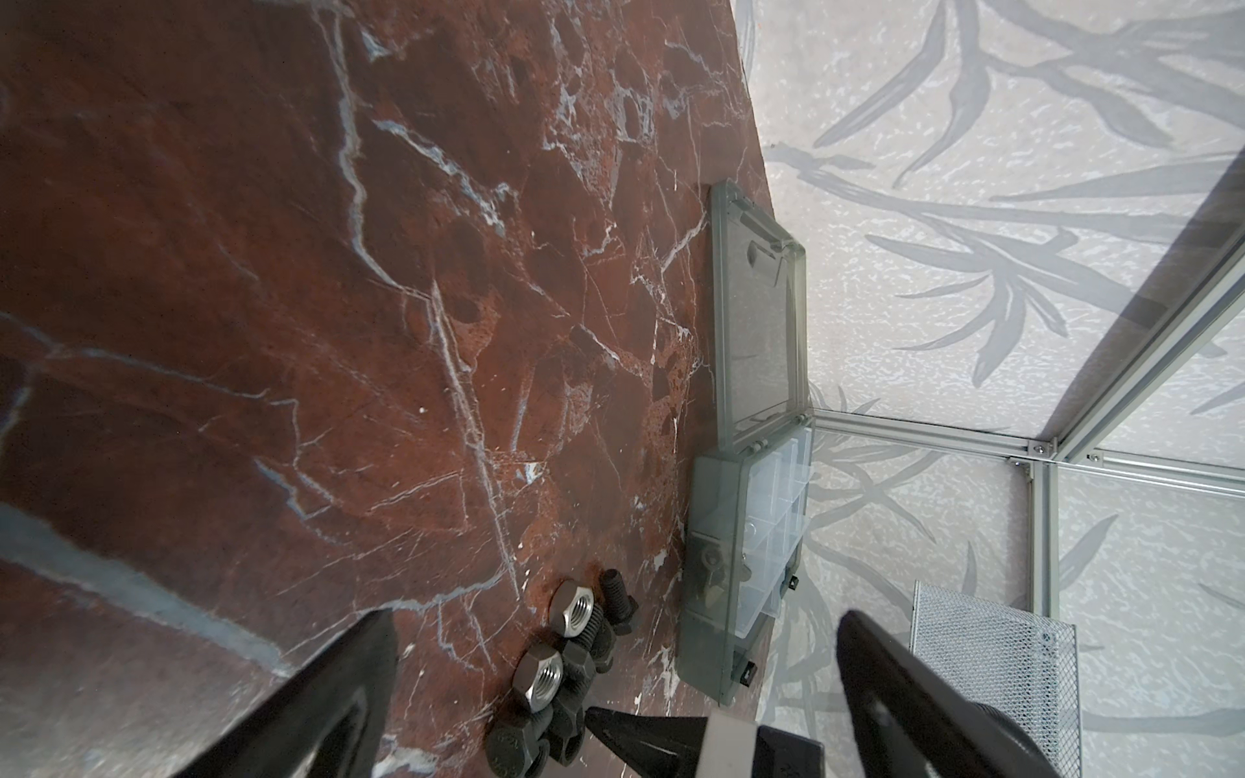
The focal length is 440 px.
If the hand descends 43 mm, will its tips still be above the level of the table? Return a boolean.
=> True
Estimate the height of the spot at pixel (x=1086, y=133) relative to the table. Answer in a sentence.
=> It's 248 mm up.
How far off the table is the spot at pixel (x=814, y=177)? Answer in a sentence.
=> It's 36 mm up.
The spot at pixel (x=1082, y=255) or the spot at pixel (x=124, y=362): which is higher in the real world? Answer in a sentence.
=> The spot at pixel (x=1082, y=255) is higher.
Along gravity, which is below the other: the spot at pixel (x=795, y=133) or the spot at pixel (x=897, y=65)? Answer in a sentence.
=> It's the spot at pixel (x=795, y=133).
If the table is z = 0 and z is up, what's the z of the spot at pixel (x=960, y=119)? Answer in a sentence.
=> It's 159 mm up.
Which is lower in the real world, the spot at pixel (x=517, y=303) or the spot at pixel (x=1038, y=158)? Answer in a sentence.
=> It's the spot at pixel (x=517, y=303).
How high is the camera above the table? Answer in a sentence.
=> It's 143 mm up.
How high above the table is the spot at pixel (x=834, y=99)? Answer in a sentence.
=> Its height is 59 mm.
